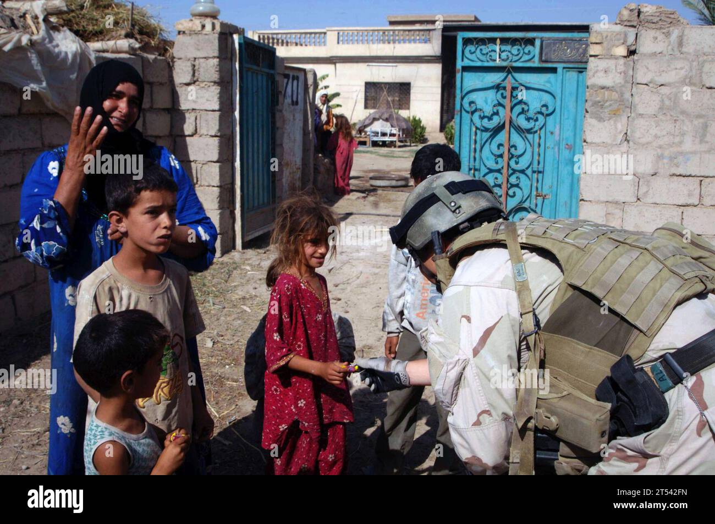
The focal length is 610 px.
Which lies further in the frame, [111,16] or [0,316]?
[111,16]

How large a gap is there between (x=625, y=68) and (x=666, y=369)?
16.4 feet

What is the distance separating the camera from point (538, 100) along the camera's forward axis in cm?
654

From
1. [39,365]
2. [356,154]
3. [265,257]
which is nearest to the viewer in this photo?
[39,365]

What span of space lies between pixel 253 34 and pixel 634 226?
27.0 m

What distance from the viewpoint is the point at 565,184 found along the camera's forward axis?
6617mm

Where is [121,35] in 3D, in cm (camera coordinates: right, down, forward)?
(-256, -247, 666)

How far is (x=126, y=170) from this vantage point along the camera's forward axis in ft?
7.75

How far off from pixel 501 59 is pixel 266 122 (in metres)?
3.52

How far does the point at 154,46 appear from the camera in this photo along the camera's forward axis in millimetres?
7148

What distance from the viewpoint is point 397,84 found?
2784 cm

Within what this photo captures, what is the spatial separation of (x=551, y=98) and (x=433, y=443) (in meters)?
4.23

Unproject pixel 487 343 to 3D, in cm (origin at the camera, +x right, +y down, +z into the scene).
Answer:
(35, 22, 164)

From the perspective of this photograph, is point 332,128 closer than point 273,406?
No

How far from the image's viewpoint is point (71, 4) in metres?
6.45

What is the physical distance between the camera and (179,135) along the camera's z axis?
24.2ft

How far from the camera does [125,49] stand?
652 cm

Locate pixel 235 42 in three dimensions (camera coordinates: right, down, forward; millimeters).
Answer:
(-1489, -2671, 7445)

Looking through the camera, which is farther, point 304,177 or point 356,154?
point 356,154

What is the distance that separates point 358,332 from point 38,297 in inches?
114

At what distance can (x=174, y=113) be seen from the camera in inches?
289

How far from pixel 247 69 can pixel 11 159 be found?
11.4 feet

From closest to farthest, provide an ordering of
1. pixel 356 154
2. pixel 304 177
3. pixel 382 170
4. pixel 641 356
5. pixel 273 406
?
pixel 641 356 → pixel 273 406 → pixel 304 177 → pixel 382 170 → pixel 356 154
